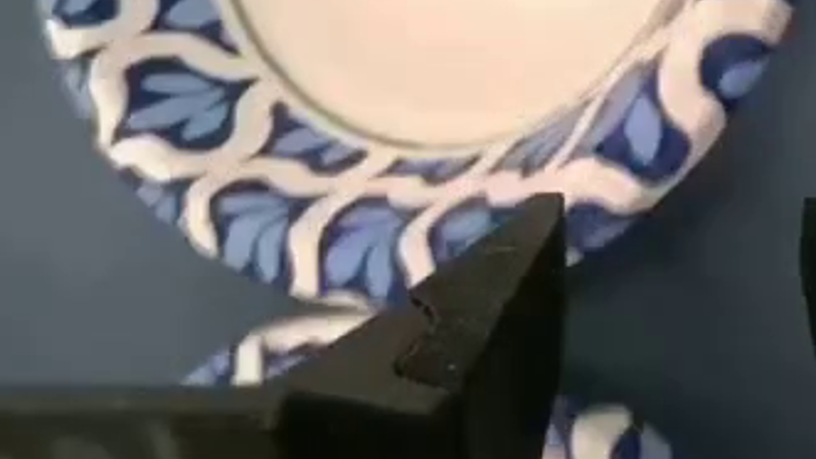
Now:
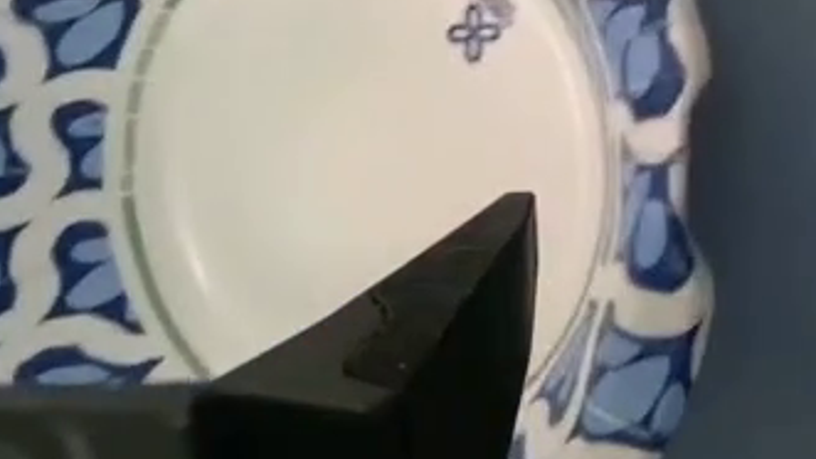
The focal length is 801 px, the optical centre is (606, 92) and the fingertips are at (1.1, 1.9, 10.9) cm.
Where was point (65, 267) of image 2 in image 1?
out of view
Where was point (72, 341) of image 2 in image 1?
[173, 53]
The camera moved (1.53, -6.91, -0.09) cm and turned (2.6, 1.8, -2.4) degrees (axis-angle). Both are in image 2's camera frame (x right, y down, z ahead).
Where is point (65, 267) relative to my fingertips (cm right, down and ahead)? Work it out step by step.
Match in image 1: out of view, so can't triangulate
Depth by eye ≈ 18.6 cm
Right of the camera = (x - centre x) * depth / focal length = (65 - 606) * 18.6 / 801 = -12.6 cm
Down from the camera = (y - centre y) * depth / focal length = (267 - 92) * 18.6 / 801 = 4.1 cm
From the fingertips = (right, down, depth) - fingertips = (-12.6, 4.1, 18.6) - (1.1, 1.9, 10.9) = (-13.7, 2.2, 7.7) cm
Between the fingers? no
